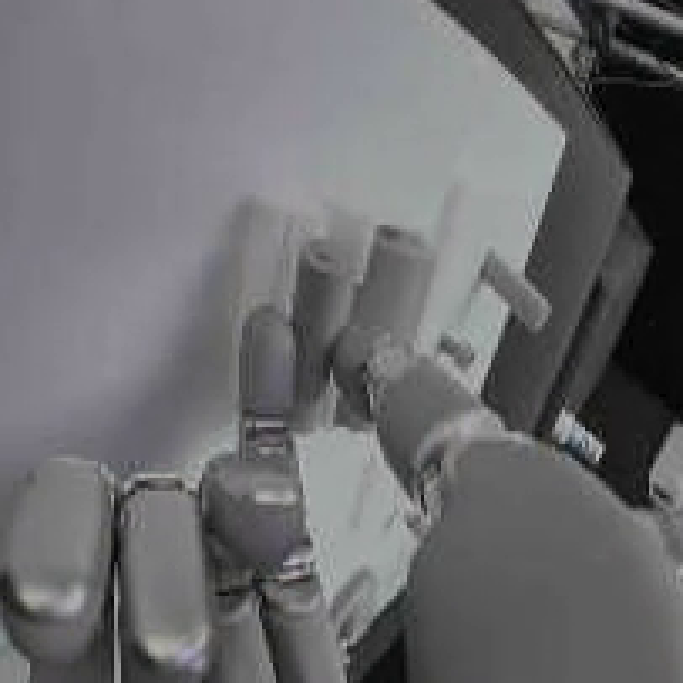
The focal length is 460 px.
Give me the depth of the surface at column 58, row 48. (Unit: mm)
~77 millimetres
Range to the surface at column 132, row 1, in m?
~0.085 metres
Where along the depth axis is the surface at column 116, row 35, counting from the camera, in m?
~0.085 metres
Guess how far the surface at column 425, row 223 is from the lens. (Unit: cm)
~19.6 centimetres
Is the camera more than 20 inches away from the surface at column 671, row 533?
no
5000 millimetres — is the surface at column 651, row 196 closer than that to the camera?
yes
